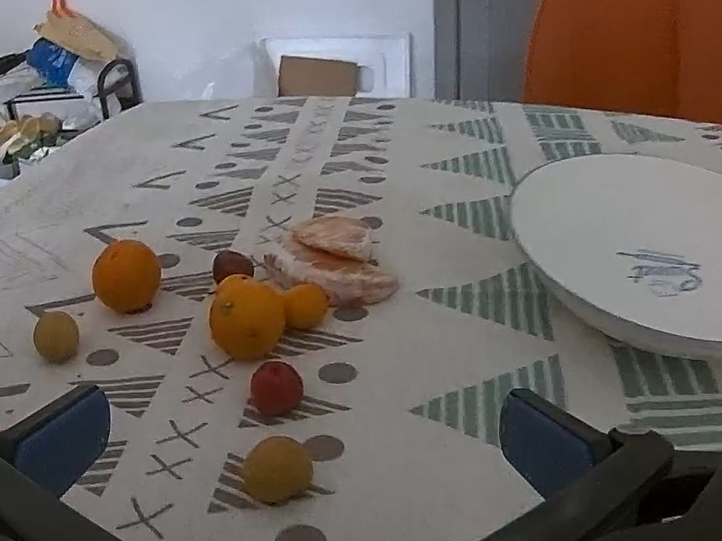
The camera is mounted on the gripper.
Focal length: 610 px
the orange located at (126, 270) grasp width:
4.0 cm
breadth of the small red fruit located at (276, 385):
2.4 cm
sensor-to-orange located at (126, 270) distance:
33.3 cm
larger camera distance the white plate or the small red fruit located at (276, 385):
The white plate
